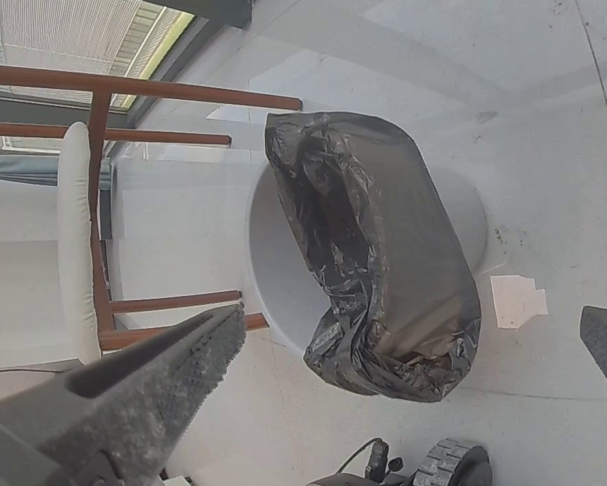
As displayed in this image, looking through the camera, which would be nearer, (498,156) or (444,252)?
(444,252)

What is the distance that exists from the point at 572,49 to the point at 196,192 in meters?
1.18

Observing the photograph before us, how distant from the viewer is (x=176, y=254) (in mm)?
1483

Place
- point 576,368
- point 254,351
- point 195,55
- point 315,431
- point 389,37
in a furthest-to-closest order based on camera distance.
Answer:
point 195,55, point 254,351, point 315,431, point 389,37, point 576,368

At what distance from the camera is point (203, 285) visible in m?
1.28

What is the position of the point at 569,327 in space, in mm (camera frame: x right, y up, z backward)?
(315, -126, -366)

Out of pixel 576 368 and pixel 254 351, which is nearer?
pixel 576 368

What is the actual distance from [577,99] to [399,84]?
0.944 feet

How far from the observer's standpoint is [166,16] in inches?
43.51

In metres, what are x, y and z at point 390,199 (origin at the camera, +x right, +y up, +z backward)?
(0.068, 0.033, -0.278)

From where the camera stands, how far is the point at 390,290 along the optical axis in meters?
0.28

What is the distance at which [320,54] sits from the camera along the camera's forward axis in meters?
0.67

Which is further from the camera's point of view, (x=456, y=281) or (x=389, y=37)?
(x=389, y=37)

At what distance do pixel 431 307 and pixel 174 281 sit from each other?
1404 millimetres

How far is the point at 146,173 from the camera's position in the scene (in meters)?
1.83

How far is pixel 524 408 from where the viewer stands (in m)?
0.43

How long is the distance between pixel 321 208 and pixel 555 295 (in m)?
0.31

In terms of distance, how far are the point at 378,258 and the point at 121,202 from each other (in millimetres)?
2566

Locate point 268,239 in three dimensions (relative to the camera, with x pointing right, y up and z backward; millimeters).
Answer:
(-42, 4, -443)

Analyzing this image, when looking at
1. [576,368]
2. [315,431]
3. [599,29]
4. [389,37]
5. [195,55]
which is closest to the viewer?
[599,29]

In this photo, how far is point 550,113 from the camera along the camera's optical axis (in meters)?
0.34

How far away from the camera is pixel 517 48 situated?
0.35m

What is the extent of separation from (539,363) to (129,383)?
0.49 meters
